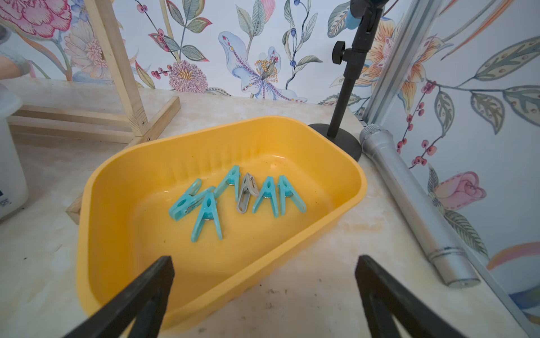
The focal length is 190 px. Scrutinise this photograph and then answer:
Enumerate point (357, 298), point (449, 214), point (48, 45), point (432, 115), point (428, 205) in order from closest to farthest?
1. point (357, 298)
2. point (428, 205)
3. point (449, 214)
4. point (432, 115)
5. point (48, 45)

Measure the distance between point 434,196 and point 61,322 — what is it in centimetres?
49.7

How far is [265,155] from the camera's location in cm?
29.6

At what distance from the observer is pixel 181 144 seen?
219mm

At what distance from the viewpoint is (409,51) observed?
0.395 metres

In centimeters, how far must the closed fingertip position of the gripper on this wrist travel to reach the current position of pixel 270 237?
11.0

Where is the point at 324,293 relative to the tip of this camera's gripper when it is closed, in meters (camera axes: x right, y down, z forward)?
(0.055, 0.061, 0.078)

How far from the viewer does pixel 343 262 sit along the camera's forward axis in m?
0.194

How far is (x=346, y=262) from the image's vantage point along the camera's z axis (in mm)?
194

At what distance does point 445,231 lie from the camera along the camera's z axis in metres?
0.196

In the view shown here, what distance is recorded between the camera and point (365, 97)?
48.2 centimetres

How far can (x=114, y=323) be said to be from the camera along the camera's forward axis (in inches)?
2.39

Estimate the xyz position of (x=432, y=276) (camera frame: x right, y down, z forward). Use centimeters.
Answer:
(17.5, 11.0, 19.4)

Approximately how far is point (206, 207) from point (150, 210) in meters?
0.064

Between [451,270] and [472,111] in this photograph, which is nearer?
[451,270]

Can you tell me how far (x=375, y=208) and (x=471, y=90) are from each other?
0.237m

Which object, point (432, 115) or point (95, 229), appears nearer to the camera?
point (95, 229)

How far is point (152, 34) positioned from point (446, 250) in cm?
57.0

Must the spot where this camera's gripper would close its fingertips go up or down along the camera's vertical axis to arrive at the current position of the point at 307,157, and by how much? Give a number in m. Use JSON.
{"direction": "up", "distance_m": 0.057}

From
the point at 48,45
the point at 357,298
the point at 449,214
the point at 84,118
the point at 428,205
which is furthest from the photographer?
the point at 48,45

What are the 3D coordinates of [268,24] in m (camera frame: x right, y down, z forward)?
(0.010, -0.264, 0.389)

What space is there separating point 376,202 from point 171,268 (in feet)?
0.853

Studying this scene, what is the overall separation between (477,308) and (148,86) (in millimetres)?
634

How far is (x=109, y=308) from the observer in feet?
0.209

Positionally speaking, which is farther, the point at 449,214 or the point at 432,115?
the point at 432,115

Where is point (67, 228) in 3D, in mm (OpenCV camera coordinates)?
(-201, 64, 193)

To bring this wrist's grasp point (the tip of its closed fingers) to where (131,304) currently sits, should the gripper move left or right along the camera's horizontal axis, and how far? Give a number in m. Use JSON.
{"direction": "left", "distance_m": 0.048}
